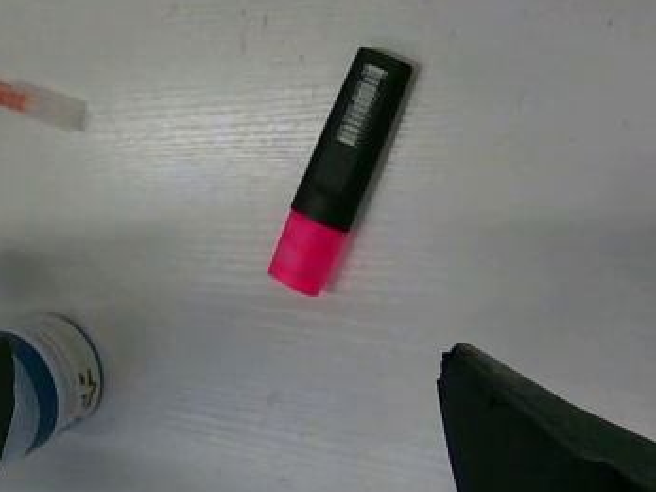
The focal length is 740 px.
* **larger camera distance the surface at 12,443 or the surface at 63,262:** The surface at 63,262
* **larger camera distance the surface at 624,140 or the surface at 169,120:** The surface at 169,120
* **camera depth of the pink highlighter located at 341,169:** 31.0 cm
